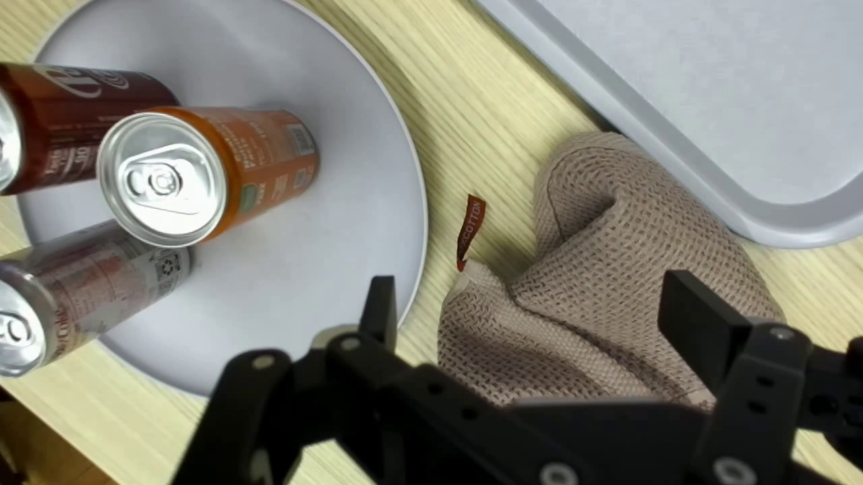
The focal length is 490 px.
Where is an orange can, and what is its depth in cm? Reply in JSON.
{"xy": [202, 166], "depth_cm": 19.2}
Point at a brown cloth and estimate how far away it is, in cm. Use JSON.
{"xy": [553, 334], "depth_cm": 26.5}
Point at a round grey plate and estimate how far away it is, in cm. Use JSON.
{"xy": [247, 52], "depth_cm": 27.9}
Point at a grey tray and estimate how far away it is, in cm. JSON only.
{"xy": [723, 78], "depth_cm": 25.0}
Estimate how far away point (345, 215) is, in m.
0.298
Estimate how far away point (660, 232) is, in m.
0.215
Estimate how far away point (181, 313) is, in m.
0.335
